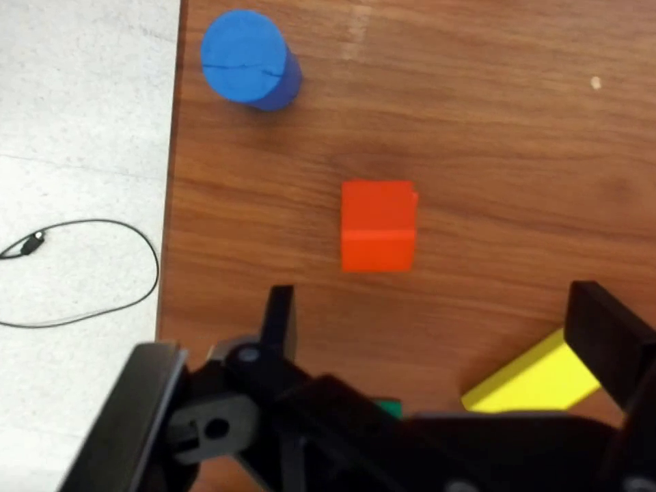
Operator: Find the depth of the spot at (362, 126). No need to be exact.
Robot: 24 centimetres.
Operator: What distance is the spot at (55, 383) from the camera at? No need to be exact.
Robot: 115 centimetres.
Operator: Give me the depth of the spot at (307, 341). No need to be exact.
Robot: 27 centimetres.
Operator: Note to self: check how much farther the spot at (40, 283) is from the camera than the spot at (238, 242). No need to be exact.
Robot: 83 centimetres.
